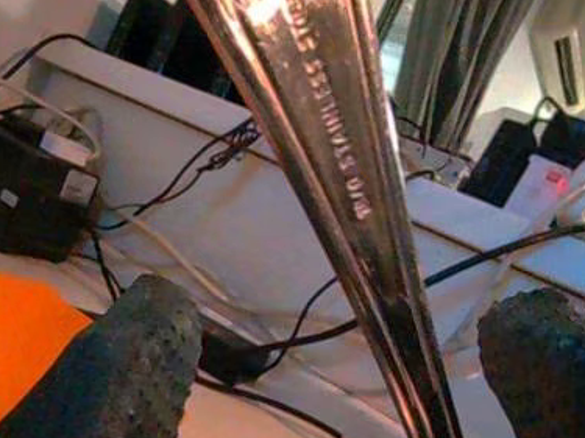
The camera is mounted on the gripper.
The camera is separated from the shiny spoon handle at x=347, y=195 by 0.076 m.
The estimated depth of the surface at x=359, y=234 from the camera is 0.078 m.
From the surface at x=359, y=234 to the surface at x=147, y=257 it is 0.601 m.
The z-distance from the camera to the surface at x=577, y=136 is 0.507 m.
Measured from the camera, the surface at x=169, y=275 is 0.638 m away.
The straight-line distance between the shiny spoon handle at x=347, y=195 and the surface at x=495, y=153 is 0.510 m.
From the viewpoint of this photo, the surface at x=495, y=153 is 0.553 m away.
